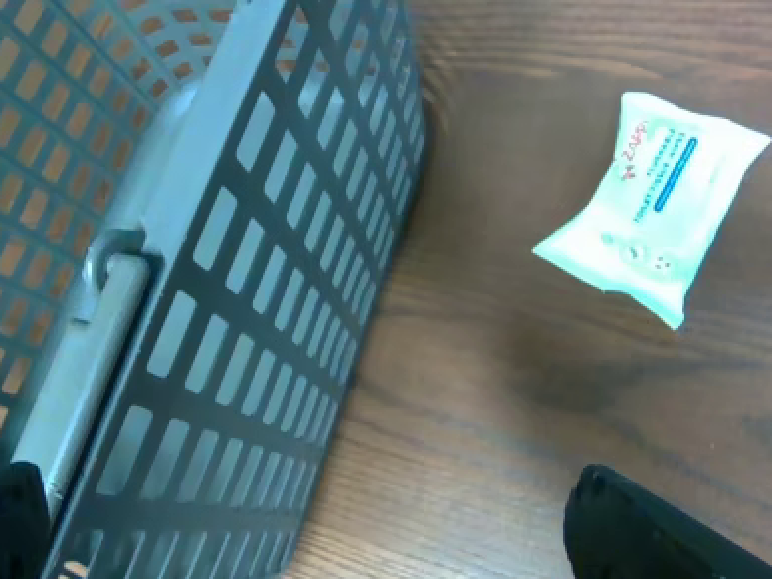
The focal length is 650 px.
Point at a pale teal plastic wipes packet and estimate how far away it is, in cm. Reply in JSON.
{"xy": [629, 247], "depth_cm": 36.4}
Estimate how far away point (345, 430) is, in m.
0.41
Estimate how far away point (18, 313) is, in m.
0.44
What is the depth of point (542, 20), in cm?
47.1
